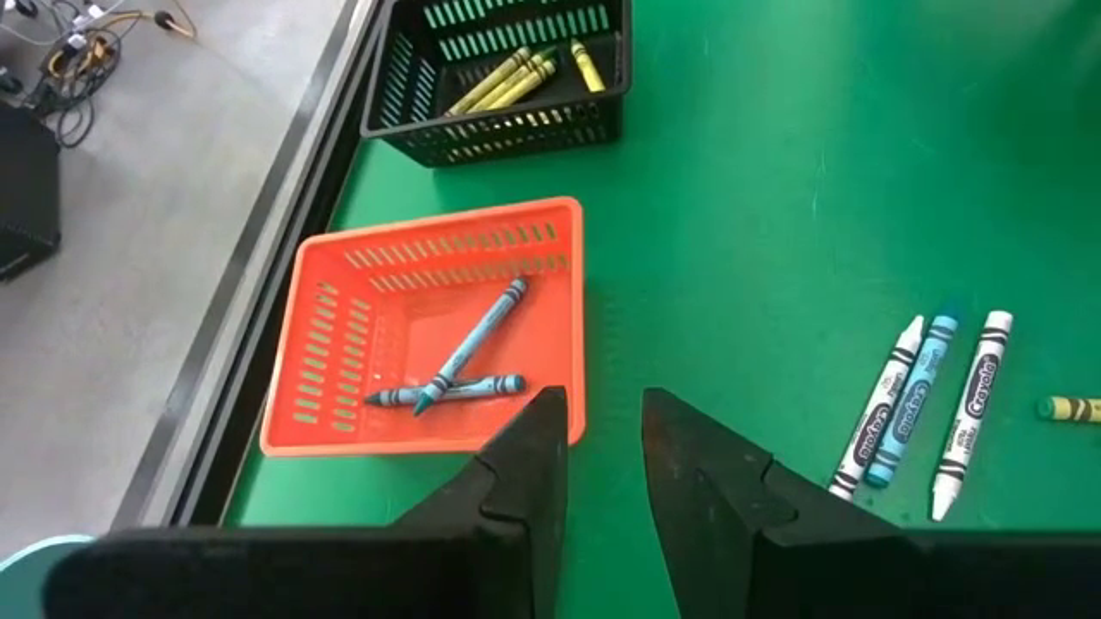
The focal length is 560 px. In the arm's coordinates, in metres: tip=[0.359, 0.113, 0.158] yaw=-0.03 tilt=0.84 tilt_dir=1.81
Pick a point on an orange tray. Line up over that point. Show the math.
Orange tray: pixel (439, 327)
Where the gripper would land: (682, 505)
Offset right in the image ≈ -0.124 m
Offset up in the image ≈ 0.099 m
Image right, in the arm's axes = (cos(yaw), sin(yaw)) = (cos(-0.03), sin(-0.03)) = (1.000, -0.030)
Image up, in the arm's axes = (-sin(yaw), cos(yaw)) = (0.030, 1.000)
Move = offset right × image right + offset up × image up = -0.124 × (1.000, -0.030) + 0.099 × (0.030, 1.000) = (-0.121, 0.103) m
Goal = tip + move = (0.359, 0.113) + (-0.121, 0.103) = (0.238, 0.216) m
Length of the move = √((-0.121)² + 0.103²) = 0.159 m
Lined up before moving (within 0.02 m)? 0.159 ≥ 0.02, so no
